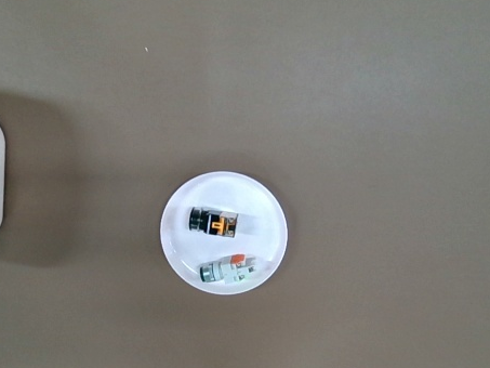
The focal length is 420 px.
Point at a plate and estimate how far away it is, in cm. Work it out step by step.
Position in the image: (260, 237)
Opposite edges: (160, 233), (287, 233)
Apparent span = 287 − 160 = 127 px
Physical span ≈ 18.4 cm
Distance = focal length × physical span ÷ apparent span = 420 × 18.4 ÷ 127 = 60.9 cm
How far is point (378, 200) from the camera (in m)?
0.59
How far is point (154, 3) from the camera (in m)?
0.55
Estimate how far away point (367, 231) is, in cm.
60.7
